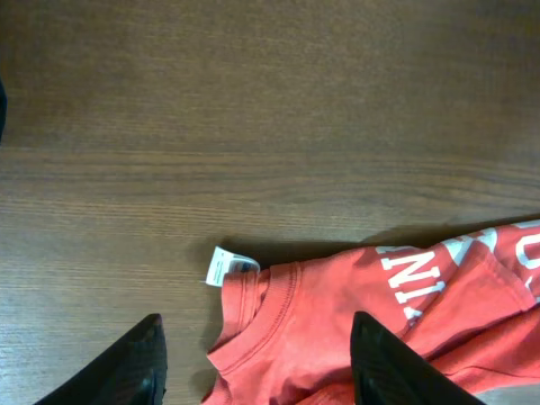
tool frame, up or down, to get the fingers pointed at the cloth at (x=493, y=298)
down
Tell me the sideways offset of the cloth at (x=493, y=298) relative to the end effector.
19 cm to the right
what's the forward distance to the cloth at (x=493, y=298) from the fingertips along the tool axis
16 cm
